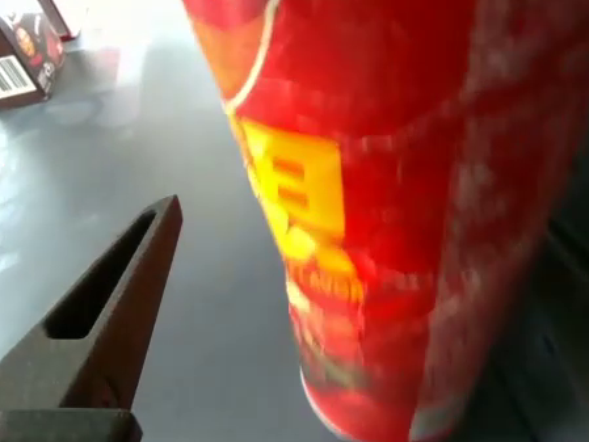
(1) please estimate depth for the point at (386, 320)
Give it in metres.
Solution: 0.090 m.
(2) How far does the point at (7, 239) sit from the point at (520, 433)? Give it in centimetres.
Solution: 29.0 cm.
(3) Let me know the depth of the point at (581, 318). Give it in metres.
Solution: 0.086 m.
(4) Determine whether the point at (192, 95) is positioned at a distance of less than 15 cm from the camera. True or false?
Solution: False.
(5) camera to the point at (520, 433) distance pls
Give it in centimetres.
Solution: 15.9 cm.
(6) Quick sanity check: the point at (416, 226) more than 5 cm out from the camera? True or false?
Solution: True.
